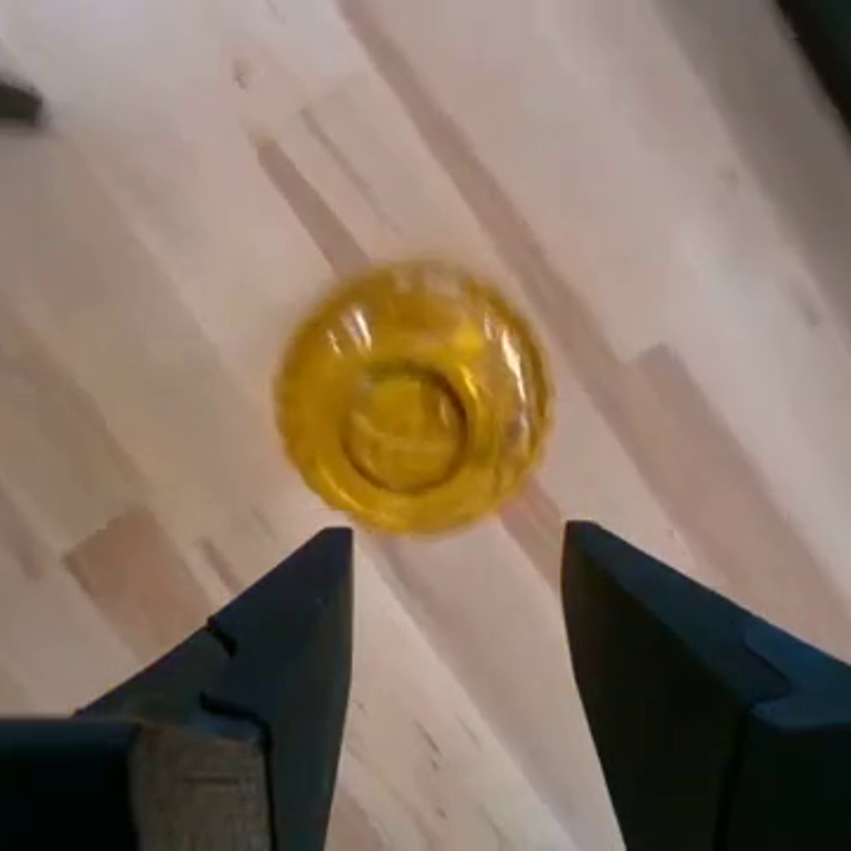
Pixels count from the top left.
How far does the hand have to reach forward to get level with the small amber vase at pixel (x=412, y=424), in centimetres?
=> 4.2 centimetres
